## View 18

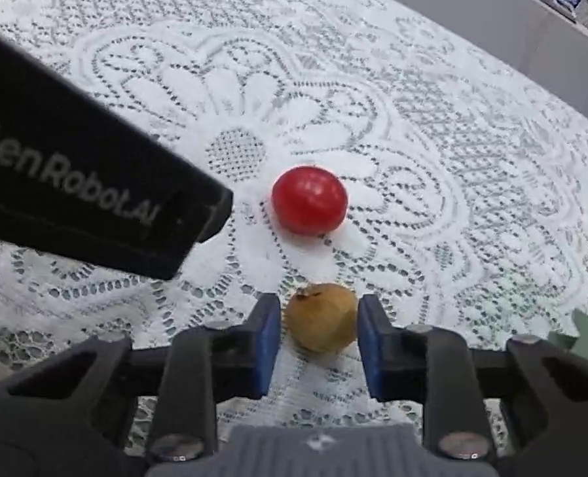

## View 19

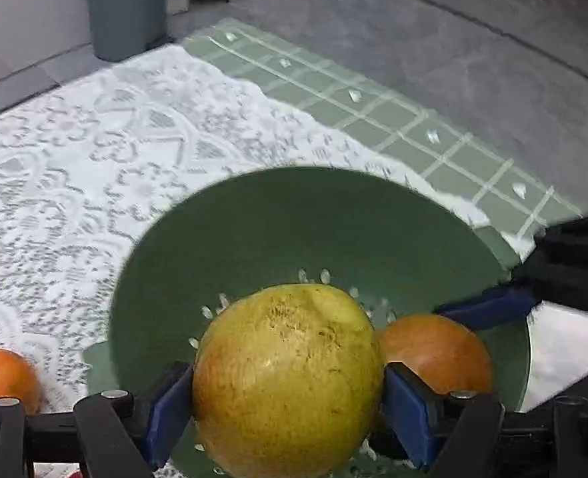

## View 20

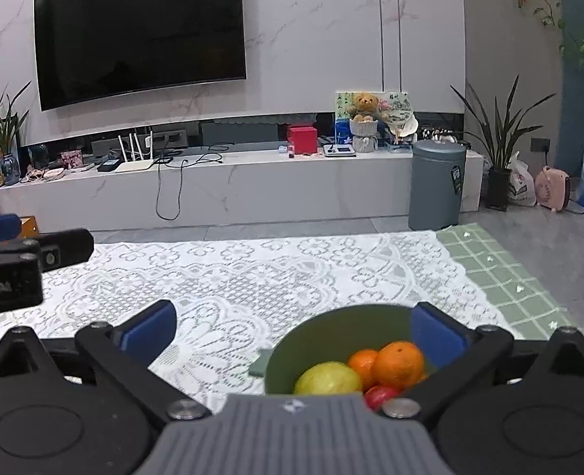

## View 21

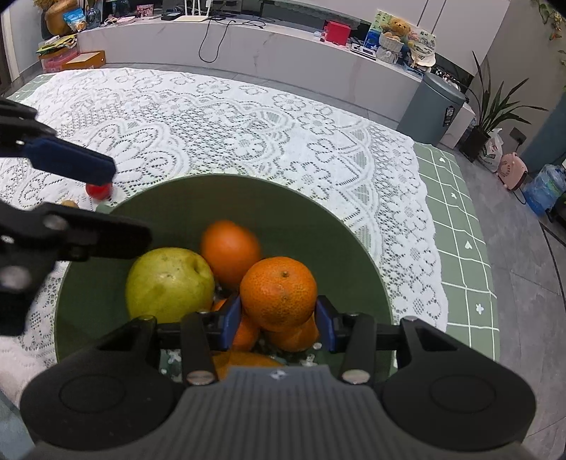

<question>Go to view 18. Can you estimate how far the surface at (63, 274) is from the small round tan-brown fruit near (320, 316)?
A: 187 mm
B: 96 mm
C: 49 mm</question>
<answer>B</answer>
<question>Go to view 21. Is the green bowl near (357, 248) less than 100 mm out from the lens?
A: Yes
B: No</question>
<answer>B</answer>
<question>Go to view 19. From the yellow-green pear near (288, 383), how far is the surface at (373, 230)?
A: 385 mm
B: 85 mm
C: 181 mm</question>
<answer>C</answer>
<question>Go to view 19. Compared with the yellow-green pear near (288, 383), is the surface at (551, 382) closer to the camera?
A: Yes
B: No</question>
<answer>B</answer>
